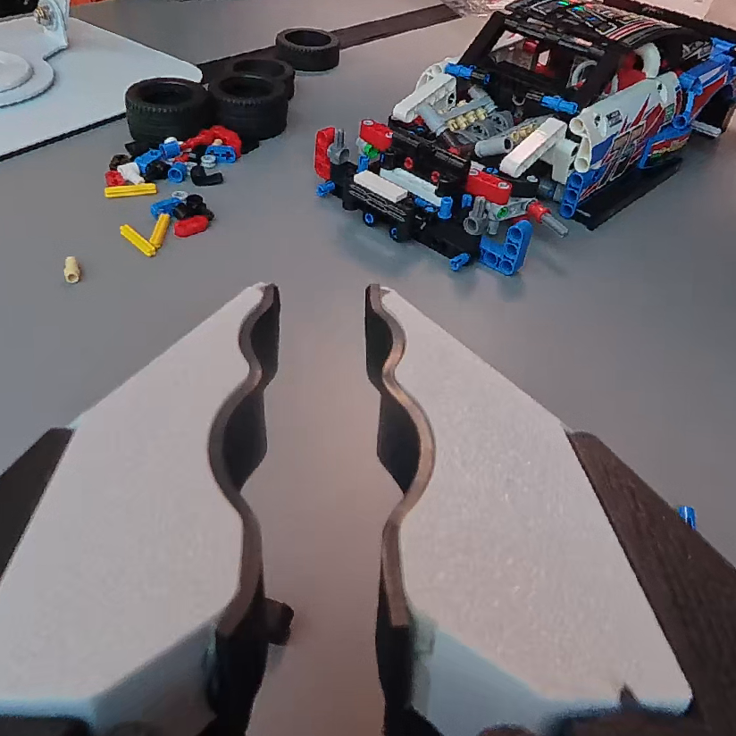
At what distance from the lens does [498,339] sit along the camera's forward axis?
0.282m

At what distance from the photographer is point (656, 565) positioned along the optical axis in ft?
0.260

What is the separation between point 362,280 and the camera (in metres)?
0.301

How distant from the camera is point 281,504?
0.698 feet

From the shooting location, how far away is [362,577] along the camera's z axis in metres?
0.198

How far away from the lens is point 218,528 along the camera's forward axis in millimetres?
80

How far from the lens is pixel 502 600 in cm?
7.4

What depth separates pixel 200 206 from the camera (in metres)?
0.320
